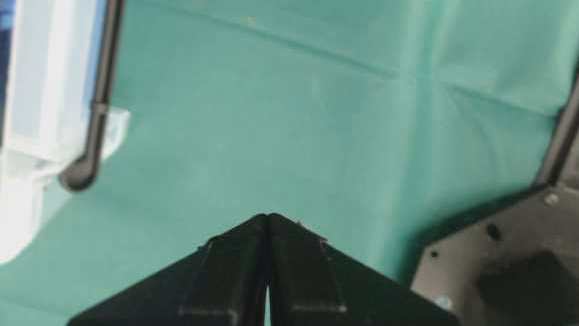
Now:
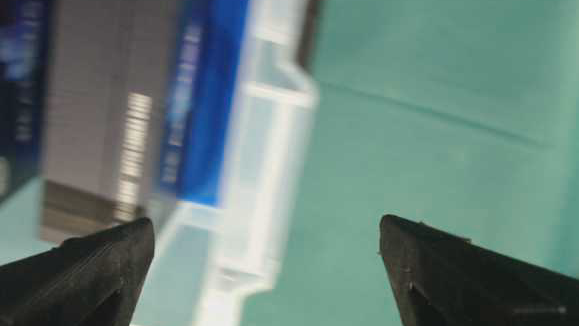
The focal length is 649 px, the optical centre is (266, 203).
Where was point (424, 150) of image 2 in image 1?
[279, 79]
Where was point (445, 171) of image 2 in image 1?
[300, 100]
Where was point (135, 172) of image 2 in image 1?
out of view
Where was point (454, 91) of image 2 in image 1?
[305, 20]
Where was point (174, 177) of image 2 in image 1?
hidden
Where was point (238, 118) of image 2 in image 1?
[19, 0]
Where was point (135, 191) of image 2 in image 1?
out of view
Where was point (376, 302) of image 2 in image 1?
hidden
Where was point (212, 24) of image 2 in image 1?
out of view
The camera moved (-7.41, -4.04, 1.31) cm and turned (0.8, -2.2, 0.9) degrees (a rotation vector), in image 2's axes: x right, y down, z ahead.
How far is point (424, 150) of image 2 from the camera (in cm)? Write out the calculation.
Match in image 1: (279, 79)
Lens distortion: small
Without the rotation = (279, 79) rotated by (-0.8, 2.2, -0.9) degrees = (302, 88)
Parallax in x = 302 − 424 = -122 px
Pixels from centre = 302 − 266 = 36 px
Depth = (focal length × move right − pixels from centre × move ahead) / parallax = (649 × (-7.41) − 36 × 1.31) / (-122) = (-4809.09 − 47.16) / (-122) = -4856.25 / (-122) = 39.8 cm
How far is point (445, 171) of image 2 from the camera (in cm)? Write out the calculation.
Match in image 1: (300, 100)
Lens distortion: small
Without the rotation = (300, 100) rotated by (-0.8, 2.2, -0.9) degrees = (323, 108)
Parallax in x = 323 − 445 = -122 px
Pixels from centre = 323 − 266 = 57 px
Depth = (focal length × move right − pixels from centre × move ahead) / parallax = (649 × (-7.41) − 57 × 1.31) / (-122) = (-4809.09 − 74.67) / (-122) = -4883.76 / (-122) = 40.0 cm
